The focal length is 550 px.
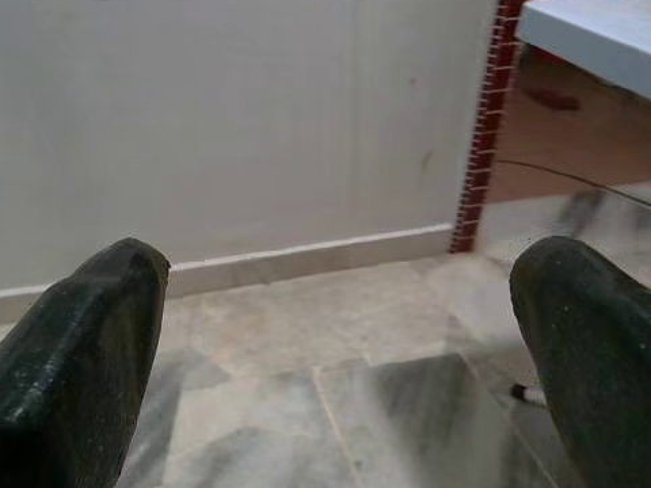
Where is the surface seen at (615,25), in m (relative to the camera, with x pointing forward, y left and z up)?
(0.651, -0.338, 0.256)

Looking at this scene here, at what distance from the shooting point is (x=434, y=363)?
3.912 feet

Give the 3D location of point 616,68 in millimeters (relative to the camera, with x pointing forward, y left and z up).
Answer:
(612, -318, 193)

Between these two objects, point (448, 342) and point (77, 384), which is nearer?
point (77, 384)

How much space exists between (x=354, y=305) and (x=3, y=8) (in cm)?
94.9

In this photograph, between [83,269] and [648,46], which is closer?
[83,269]

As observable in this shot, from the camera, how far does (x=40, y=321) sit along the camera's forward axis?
6.7cm

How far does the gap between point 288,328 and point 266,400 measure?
20.8 cm

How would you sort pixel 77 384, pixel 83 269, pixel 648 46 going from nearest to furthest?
pixel 77 384
pixel 83 269
pixel 648 46

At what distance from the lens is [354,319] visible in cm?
129.9

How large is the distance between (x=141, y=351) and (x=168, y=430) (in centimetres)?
104.6

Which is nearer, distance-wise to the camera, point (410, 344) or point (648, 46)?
point (648, 46)

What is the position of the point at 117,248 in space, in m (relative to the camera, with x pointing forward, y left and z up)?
(0.095, 0.037, -0.001)

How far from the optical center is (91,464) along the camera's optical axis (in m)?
0.069

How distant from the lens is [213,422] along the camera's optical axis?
1.055m

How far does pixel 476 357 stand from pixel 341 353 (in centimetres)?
29.4

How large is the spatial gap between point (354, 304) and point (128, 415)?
127.0 cm

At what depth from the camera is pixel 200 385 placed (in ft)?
3.695

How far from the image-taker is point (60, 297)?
73 mm

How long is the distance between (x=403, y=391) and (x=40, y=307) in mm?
1115

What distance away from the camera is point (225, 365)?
1172 millimetres

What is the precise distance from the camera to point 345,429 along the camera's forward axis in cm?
105.4

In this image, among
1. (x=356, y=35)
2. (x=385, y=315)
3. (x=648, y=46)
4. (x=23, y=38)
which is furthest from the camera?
(x=385, y=315)
